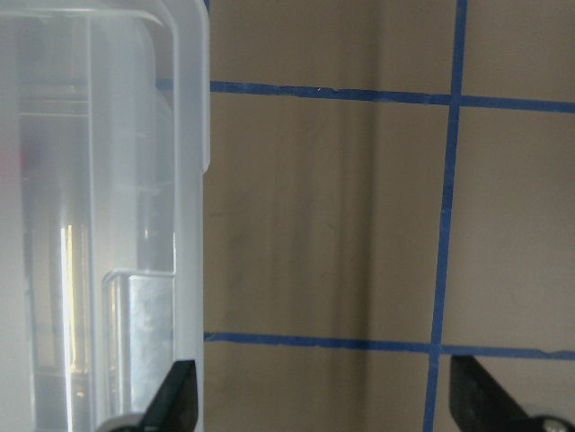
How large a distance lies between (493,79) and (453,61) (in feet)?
0.135

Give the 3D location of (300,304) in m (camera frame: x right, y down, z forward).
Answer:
(0.011, 0.086, 0.405)

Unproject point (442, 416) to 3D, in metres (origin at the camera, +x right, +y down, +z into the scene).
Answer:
(0.152, 0.199, 0.415)

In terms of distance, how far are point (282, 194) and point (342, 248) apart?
77 millimetres

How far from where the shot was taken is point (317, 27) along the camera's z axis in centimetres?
38.1

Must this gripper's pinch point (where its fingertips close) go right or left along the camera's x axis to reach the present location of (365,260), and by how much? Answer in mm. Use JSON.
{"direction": "right", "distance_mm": 61}

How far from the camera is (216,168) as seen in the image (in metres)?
0.394

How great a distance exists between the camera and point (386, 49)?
0.383 m

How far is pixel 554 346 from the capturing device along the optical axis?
1.341 feet

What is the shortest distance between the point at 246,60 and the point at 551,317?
0.381m

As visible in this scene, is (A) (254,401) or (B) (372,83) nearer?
(B) (372,83)

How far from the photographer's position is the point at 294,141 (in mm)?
391

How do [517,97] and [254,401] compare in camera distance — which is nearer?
[517,97]

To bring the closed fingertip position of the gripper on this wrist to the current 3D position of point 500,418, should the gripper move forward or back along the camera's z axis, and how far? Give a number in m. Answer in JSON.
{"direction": "back", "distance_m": 0.050}

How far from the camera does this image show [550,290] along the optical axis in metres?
0.404

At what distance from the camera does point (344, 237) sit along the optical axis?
399 mm

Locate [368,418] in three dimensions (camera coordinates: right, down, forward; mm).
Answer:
(79, 201, 415)

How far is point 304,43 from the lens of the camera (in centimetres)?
38.3

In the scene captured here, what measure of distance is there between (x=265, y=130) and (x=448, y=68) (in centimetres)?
17.8

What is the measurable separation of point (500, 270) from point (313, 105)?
9.40 inches

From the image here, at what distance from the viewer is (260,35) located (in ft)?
1.254

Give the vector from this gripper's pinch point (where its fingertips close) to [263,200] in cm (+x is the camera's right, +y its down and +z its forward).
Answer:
(-3.6, -7.3, 23.6)

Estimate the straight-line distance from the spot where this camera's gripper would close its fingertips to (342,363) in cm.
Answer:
26.8

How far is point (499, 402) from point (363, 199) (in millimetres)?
291
